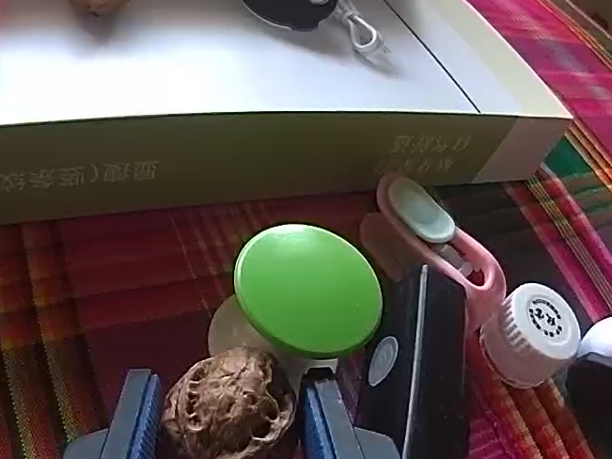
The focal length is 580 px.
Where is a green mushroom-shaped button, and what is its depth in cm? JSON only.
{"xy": [308, 285], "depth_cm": 12.3}
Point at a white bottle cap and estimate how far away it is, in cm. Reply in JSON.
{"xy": [532, 328], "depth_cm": 14.4}
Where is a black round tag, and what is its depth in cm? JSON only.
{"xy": [288, 0], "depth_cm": 23.6}
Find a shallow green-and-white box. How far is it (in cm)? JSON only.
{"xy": [133, 163], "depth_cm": 14.3}
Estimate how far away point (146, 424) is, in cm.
10.1
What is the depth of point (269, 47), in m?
0.23
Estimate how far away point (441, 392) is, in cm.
11.8
